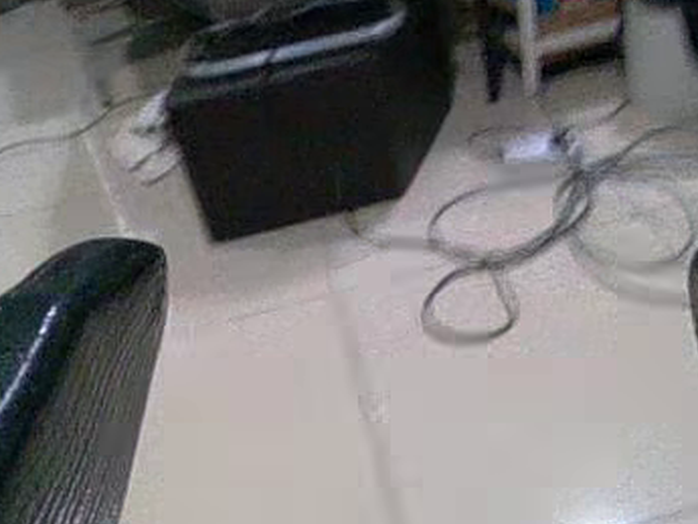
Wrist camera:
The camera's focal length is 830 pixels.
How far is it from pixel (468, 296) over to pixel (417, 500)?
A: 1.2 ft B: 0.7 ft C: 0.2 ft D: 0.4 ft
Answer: A
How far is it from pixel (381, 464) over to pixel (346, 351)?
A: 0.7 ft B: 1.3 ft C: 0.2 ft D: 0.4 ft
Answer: A
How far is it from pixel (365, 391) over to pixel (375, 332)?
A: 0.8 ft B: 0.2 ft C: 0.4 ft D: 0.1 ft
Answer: C
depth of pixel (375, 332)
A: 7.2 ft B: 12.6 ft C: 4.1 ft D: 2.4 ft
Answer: C
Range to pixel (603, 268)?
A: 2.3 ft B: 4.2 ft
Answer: B
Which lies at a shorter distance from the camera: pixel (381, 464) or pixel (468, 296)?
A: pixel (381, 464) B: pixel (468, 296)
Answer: A
